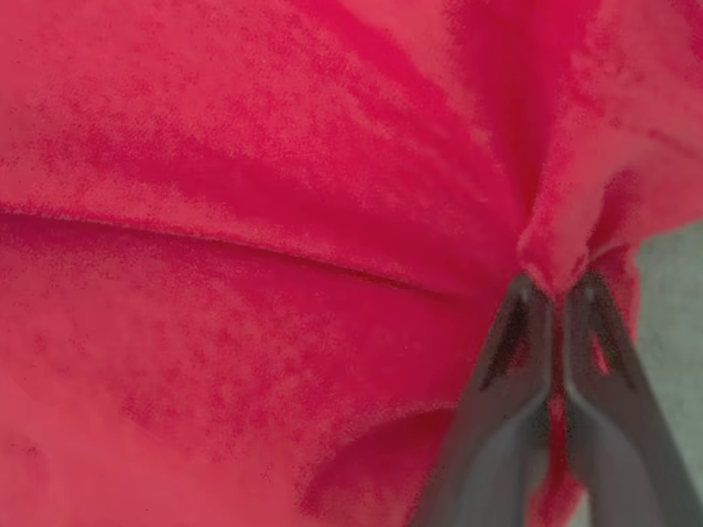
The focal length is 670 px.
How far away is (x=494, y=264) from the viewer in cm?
10.9

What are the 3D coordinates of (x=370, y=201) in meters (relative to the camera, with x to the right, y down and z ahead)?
(0.003, -0.010, 0.114)

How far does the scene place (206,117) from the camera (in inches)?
4.75

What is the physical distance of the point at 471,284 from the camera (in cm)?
11.1

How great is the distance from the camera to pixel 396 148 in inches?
4.37

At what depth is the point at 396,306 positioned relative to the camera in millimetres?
115

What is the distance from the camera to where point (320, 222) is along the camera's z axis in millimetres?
117

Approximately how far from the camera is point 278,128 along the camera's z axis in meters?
0.117

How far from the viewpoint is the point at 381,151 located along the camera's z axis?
0.112m

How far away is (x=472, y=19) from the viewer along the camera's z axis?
0.100 m

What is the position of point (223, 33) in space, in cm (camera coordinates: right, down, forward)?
(-2.0, -3.8, 11.7)
